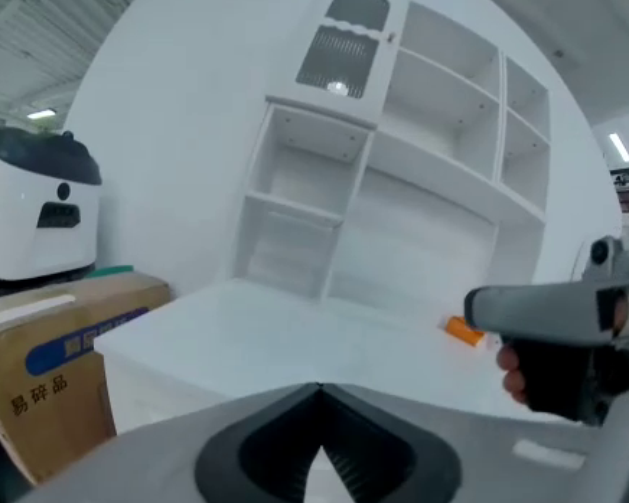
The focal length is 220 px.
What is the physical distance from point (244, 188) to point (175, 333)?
1.225 ft

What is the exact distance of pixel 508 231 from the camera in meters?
0.73

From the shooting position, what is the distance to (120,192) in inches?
28.36

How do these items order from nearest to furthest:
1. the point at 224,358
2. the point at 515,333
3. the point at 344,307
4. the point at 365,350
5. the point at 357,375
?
the point at 515,333 < the point at 224,358 < the point at 357,375 < the point at 365,350 < the point at 344,307

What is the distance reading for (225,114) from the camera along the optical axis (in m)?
0.73

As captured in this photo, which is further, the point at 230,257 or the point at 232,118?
the point at 232,118

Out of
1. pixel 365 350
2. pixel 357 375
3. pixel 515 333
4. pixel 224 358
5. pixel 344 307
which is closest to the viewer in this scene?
pixel 515 333

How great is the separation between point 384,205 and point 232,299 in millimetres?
609

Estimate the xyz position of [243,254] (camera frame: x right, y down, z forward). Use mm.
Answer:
(-216, 7, 643)

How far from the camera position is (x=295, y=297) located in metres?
0.63

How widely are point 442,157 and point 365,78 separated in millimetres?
298

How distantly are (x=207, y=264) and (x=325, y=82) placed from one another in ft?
2.25

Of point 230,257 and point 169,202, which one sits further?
point 169,202

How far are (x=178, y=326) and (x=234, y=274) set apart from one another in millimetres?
332

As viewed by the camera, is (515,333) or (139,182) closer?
(515,333)

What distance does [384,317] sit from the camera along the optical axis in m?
0.68

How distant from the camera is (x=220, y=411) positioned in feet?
0.22

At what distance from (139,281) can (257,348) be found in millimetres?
564

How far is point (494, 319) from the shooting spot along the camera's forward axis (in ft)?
0.28

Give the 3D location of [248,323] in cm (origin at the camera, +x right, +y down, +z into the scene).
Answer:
(-11.9, 12.8, 36.8)

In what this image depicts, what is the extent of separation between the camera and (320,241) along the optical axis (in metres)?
0.76

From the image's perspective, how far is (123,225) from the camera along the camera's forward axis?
72.4 centimetres

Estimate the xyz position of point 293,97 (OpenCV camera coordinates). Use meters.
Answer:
(-0.053, -0.395, 0.501)
